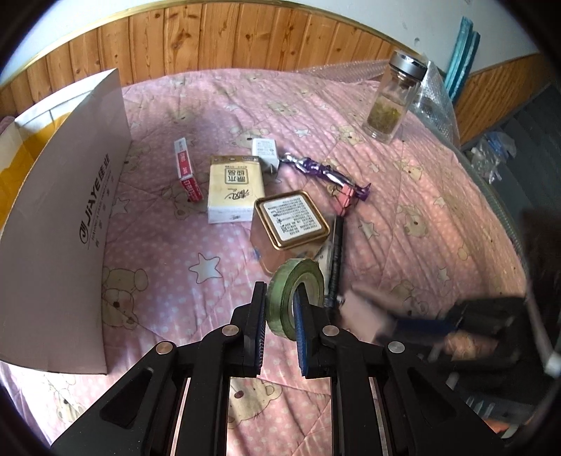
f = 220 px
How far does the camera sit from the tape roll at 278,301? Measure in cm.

10.4 centimeters

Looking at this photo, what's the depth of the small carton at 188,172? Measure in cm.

17.9 centimeters

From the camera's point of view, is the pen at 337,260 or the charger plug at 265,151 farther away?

The charger plug

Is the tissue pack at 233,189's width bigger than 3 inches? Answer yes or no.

No

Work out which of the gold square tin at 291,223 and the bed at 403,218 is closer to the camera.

The gold square tin

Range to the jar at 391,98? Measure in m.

0.299 meters

